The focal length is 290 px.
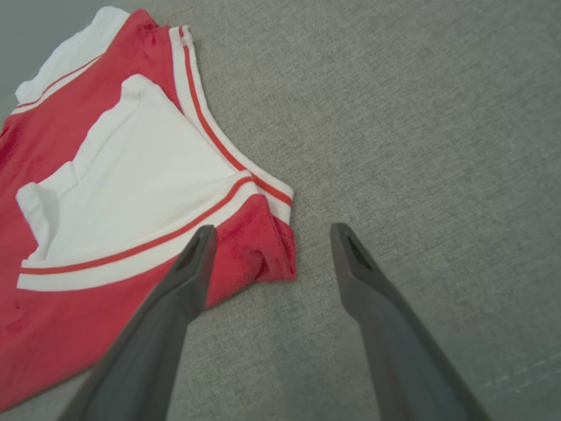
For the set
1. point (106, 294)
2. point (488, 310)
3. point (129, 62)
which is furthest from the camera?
point (129, 62)

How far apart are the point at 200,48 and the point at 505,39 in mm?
163

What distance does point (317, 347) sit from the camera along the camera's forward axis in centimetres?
11.6

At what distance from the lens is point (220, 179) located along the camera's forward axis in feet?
0.459

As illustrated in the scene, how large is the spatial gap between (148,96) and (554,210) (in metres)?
0.200

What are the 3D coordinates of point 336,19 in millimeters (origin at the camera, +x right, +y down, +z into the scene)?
(30, -102, 153)

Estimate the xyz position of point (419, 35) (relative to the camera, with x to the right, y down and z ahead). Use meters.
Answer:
(0.064, -0.080, 0.134)

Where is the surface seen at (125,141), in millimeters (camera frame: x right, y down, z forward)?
(-92, -41, 164)

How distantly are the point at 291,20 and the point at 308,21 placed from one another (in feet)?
0.036

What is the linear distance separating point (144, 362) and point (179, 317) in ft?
0.050

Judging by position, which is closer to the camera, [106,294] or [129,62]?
[106,294]

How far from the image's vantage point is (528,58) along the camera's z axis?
11.7cm

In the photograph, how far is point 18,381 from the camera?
146 mm

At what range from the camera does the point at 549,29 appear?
0.385 feet

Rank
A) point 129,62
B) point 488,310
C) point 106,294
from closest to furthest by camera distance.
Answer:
point 488,310 < point 106,294 < point 129,62

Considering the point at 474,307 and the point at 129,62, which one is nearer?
the point at 474,307

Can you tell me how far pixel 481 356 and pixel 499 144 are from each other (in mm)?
77

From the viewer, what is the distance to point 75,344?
0.141 meters

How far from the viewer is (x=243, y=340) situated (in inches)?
4.93

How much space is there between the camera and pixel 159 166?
152 millimetres

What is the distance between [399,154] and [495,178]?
1.38 inches

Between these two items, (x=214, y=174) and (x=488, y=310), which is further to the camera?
(x=214, y=174)

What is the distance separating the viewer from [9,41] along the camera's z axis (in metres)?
0.450
